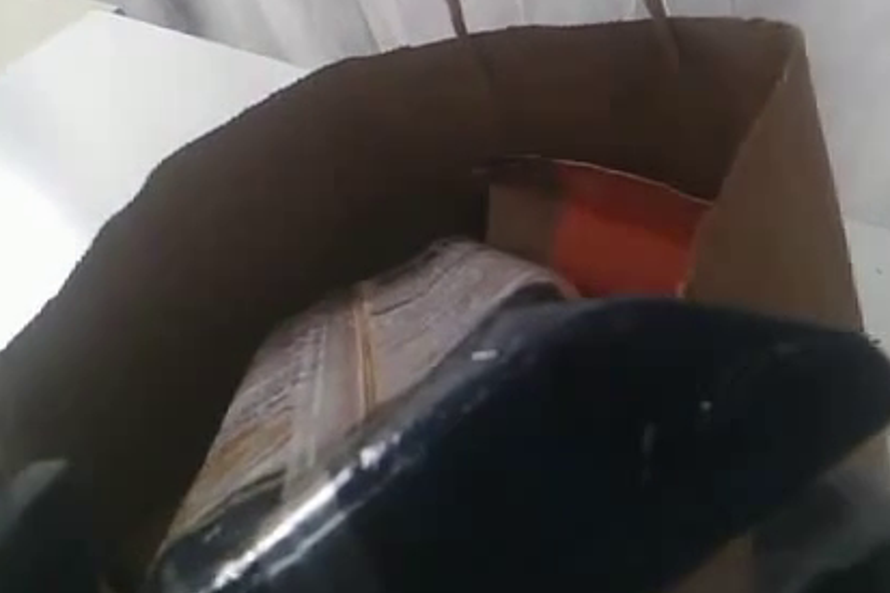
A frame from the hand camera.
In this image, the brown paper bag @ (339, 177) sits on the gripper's left.
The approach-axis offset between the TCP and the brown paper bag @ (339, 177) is 10 inches.
